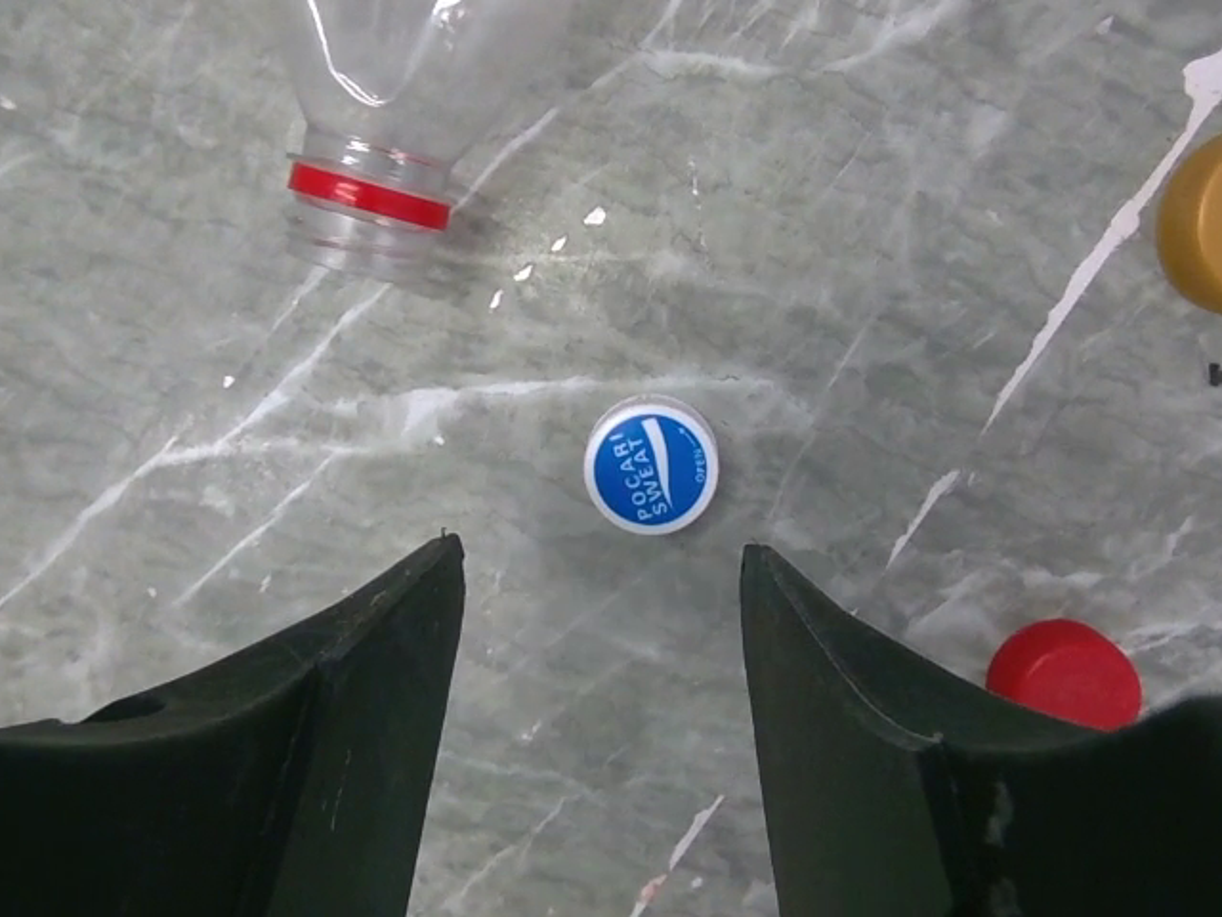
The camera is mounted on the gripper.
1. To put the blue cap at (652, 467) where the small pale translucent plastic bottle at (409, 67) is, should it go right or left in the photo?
left
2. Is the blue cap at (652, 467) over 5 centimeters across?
No
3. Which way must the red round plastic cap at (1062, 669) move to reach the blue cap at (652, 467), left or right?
left
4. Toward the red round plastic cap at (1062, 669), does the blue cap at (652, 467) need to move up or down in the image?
down
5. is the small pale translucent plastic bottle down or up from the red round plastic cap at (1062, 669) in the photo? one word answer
up
